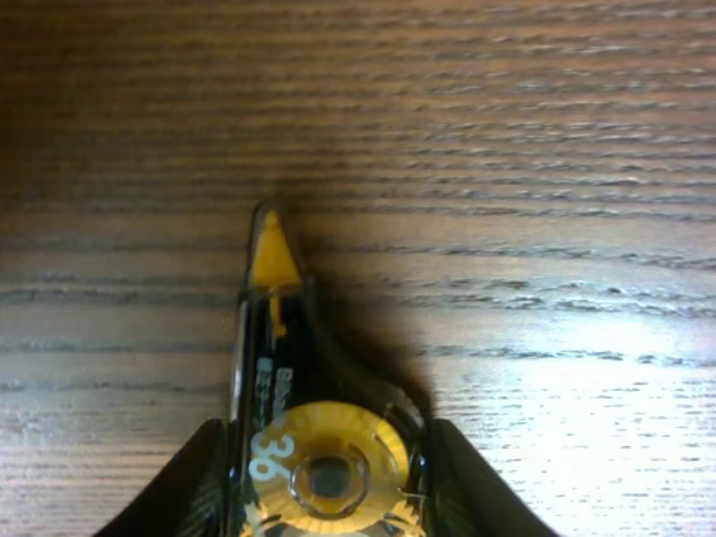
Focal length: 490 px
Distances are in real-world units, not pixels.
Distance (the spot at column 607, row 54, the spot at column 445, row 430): 6.8 cm
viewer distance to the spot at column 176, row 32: 7.4 cm
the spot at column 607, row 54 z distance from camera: 7.9 cm
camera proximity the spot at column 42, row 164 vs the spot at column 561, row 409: the spot at column 42, row 164
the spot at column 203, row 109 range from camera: 7.8 cm
